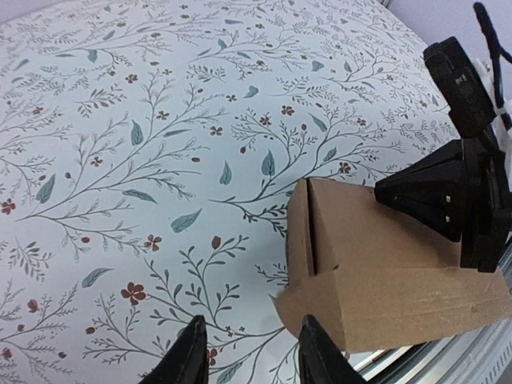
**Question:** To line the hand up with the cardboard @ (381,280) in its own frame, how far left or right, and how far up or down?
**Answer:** right: 7.6 centimeters / down: 2.4 centimeters

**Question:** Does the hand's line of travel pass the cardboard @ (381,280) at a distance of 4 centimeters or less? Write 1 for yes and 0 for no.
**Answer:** 0

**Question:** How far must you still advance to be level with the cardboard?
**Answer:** 4.6 centimeters

